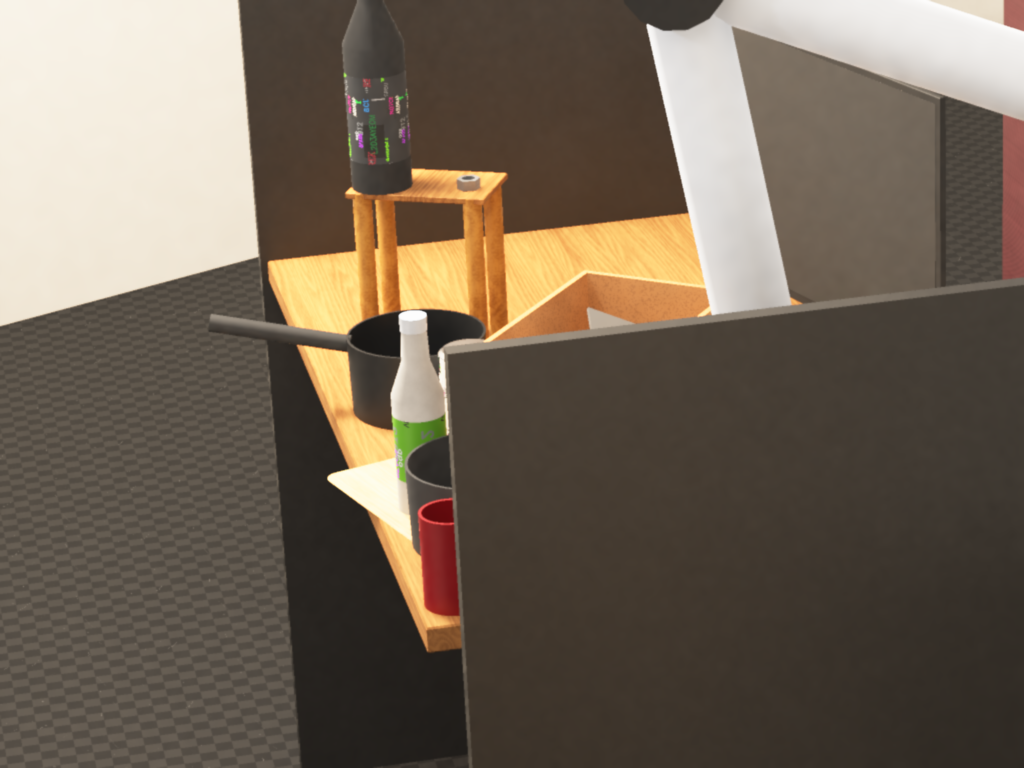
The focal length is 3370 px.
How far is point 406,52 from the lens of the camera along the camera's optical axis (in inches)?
180.09

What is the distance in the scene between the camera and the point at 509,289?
14.714 ft

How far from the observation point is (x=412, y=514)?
3.69 meters

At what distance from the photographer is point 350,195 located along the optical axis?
4.19m

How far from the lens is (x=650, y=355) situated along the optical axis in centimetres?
314.1

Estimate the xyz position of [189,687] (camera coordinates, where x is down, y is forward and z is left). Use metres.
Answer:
(0.471, 5.224, 0.500)

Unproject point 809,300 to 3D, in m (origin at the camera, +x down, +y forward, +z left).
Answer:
(-0.102, 4.121, -0.364)

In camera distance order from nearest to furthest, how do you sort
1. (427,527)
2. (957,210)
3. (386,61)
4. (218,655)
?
(427,527)
(386,61)
(218,655)
(957,210)

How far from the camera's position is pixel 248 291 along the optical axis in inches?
271.99

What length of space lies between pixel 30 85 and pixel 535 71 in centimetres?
228.9

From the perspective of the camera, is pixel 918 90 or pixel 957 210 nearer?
pixel 918 90

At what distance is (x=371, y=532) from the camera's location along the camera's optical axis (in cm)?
481.4

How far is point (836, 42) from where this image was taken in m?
3.32

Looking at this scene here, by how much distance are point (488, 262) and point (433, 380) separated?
536 mm

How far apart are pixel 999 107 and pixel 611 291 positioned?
787mm

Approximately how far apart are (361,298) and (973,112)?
12.526 feet

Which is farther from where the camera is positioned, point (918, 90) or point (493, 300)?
point (493, 300)
